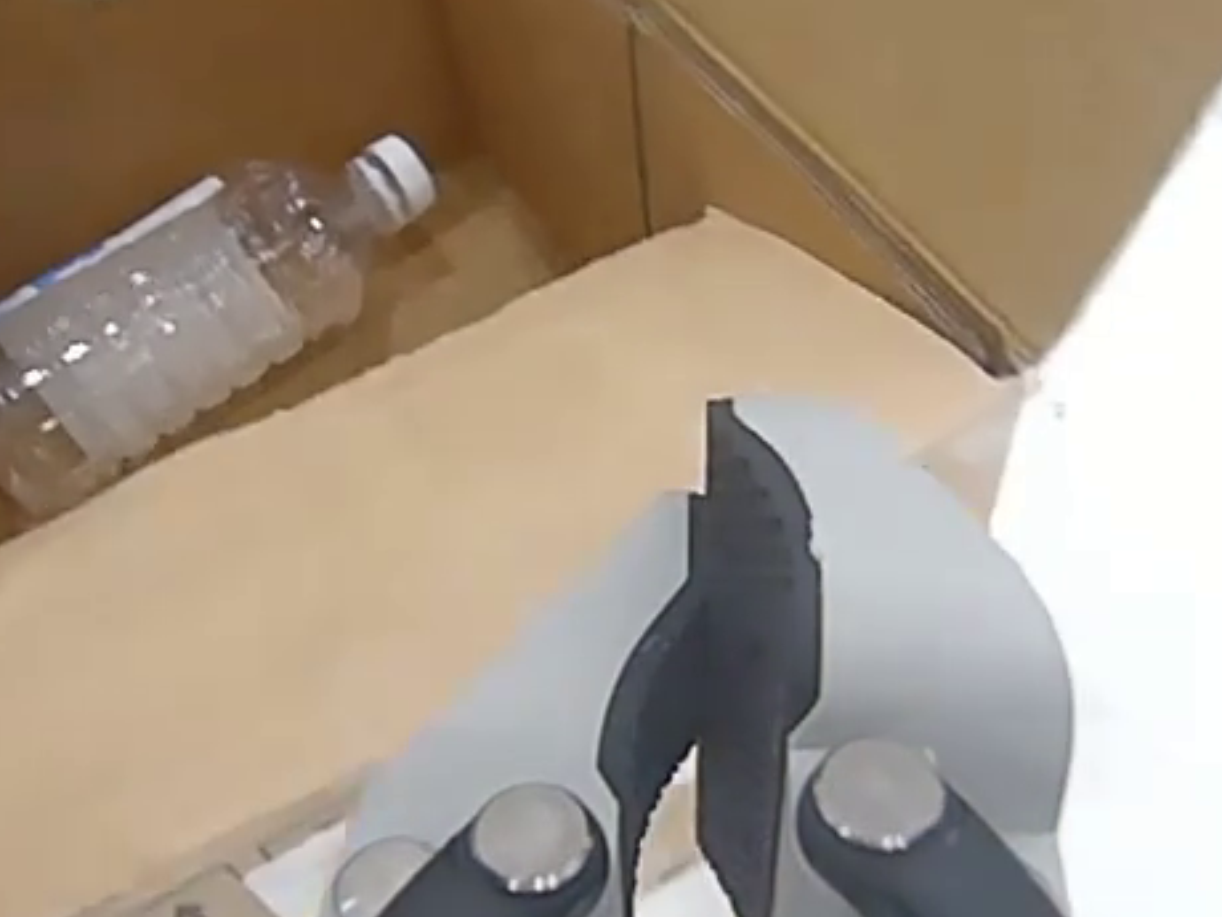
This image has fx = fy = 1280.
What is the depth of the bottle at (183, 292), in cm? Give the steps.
Actual span: about 6.4 cm
Endpoints: (140, 219), (239, 389)
Apparent span = sqrt((239 - 140)^2 + (389 - 219)^2) = 197 px
Distance = focal length * actual span / apparent span = 1280 * 6.4 / 197 = 41.6 cm
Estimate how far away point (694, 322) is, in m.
0.298
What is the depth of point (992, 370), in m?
0.263
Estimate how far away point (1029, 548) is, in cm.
42.1
